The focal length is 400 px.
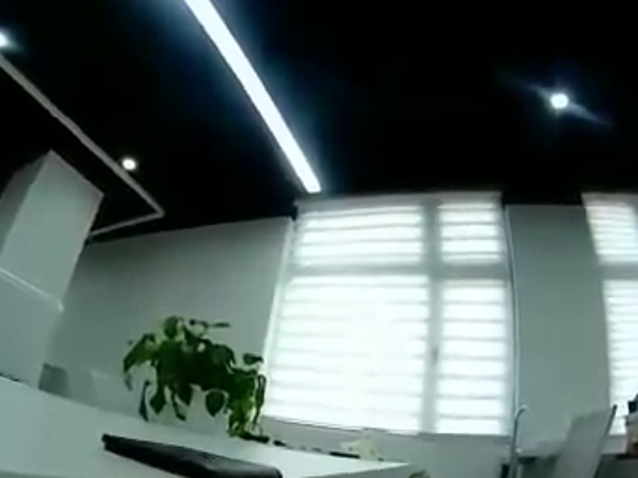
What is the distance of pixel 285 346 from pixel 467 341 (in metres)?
1.251

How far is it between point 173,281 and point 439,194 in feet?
7.756

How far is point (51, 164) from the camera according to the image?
269.2cm

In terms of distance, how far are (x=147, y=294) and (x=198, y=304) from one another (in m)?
0.620

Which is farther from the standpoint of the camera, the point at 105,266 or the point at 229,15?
the point at 105,266

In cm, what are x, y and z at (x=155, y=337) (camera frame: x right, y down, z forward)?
(-47.6, 28.0, 104.8)

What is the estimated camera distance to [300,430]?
2.287m

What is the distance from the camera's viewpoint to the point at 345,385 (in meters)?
2.391

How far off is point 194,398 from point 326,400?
1.601 m

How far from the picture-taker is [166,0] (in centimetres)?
195.2

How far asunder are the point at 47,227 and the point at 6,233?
1.214 ft

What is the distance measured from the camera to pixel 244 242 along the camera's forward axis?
3.280 metres

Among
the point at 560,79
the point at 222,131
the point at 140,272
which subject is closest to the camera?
the point at 560,79

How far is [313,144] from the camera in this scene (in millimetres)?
2940

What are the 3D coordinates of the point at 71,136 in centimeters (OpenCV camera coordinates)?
(-208.0, -97.7, 284.2)

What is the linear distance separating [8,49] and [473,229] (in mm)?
3682

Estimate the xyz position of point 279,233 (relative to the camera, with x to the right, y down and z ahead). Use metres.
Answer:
(-0.317, -0.047, 3.212)

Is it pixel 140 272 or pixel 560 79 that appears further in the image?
pixel 140 272

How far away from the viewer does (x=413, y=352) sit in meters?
2.383

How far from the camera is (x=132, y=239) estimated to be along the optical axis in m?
3.820

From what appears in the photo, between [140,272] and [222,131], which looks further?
[140,272]

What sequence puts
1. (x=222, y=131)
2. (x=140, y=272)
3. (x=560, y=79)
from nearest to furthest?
(x=560, y=79) → (x=222, y=131) → (x=140, y=272)

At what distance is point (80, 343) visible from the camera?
326.7 centimetres
